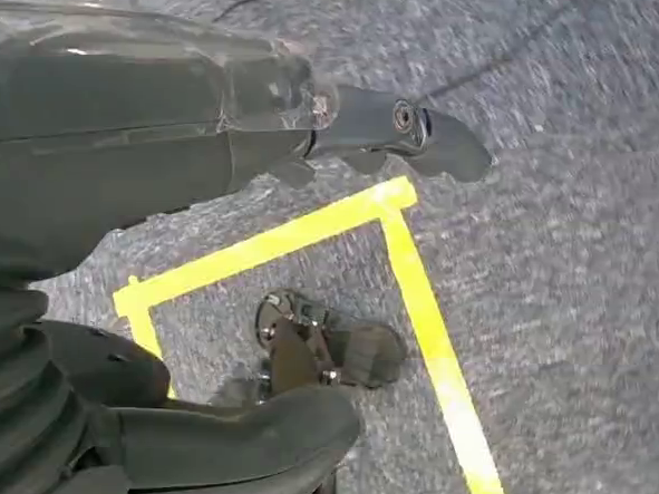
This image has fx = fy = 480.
I want to know how far the spot at 377,20 is from the camera.
approx. 55.5 centimeters
Say the depth of the spot at 640,28.
approx. 47.1 centimeters
Compute the depth of the spot at 338,18 in camera coordinates.
approx. 56.9 centimeters
What's the 3D distance the spot at 377,20 to the spot at 299,228?
approx. 26.0 centimeters
How far is the spot at 299,228 from me, looking through this camera?
approx. 59.0 centimeters
